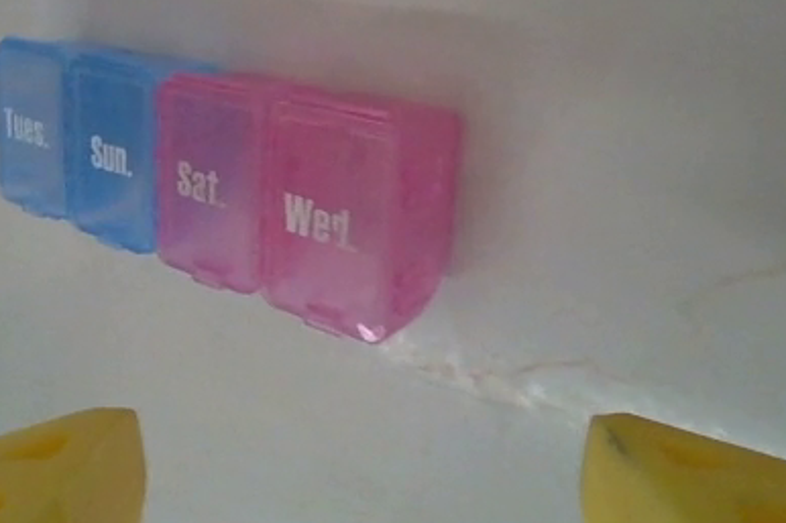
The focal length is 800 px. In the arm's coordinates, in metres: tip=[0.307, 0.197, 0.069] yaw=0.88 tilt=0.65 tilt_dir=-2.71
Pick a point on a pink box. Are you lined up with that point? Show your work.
Pink box: at (359, 198)
Spot straight below the gripper: (547, 303)
Gap right in the picture: about -0.024 m
Gap up in the picture: about 0.021 m
Picture right, in the arm's axes = (cos(yaw), sin(yaw)) = (cos(0.88), sin(0.88)) = (0.637, 0.771)
Picture up, in the arm's axes = (-sin(yaw), cos(yaw)) = (-0.771, 0.637)
Move = gap right * picture right + gap up * picture up = -0.024 * (0.637, 0.771) + 0.021 * (-0.771, 0.637) = (-0.031, -0.005) m
Goal = tip + move = (0.307, 0.197) + (-0.031, -0.005) = (0.276, 0.192) m
Distance to move = sqrt((-0.031)^2 + (-0.005)^2) = 0.031 m
Lined up (within 0.02 m)? 0.031 >= 0.02, so no
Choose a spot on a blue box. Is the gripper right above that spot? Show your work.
Blue box: at (115, 82)
Spot straight below the gripper: (547, 303)
Gap right in the picture: about -0.084 m
Gap up in the picture: about 0.036 m
Picture right, in the arm's axes = (cos(yaw), sin(yaw)) = (cos(0.88), sin(0.88)) = (0.637, 0.771)
Picture up, in the arm's axes = (-sin(yaw), cos(yaw)) = (-0.771, 0.637)
Move = gap right * picture right + gap up * picture up = -0.084 * (0.637, 0.771) + 0.036 * (-0.771, 0.637) = (-0.081, -0.042) m
Goal = tip + move = (0.307, 0.197) + (-0.081, -0.042) = (0.226, 0.155) m
Distance to move = sqrt((-0.081)^2 + (-0.042)^2) = 0.091 m
Lined up (within 0.02 m)? 0.091 >= 0.02, so no
